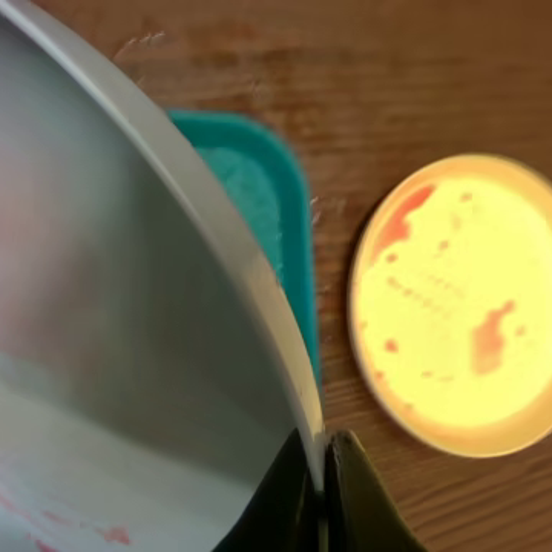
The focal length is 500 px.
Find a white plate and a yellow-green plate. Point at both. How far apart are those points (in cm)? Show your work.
White plate: at (36, 307), depth ≈ 11.9 cm
Yellow-green plate: at (476, 299), depth ≈ 32.8 cm
Offset in the image plane ≈ 17.1 cm
Depth offset = 32.8 - 11.9 = 20.9 cm
Straight-line distance = sqrt(offset in the image plane^2 + depth offset^2) = sqrt(17.1^2 + 20.9^2) = 27.0 cm
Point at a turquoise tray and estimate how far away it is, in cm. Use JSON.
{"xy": [256, 175], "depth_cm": 28.8}
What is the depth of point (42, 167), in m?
0.104
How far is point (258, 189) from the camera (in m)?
0.288
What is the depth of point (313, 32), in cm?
30.9
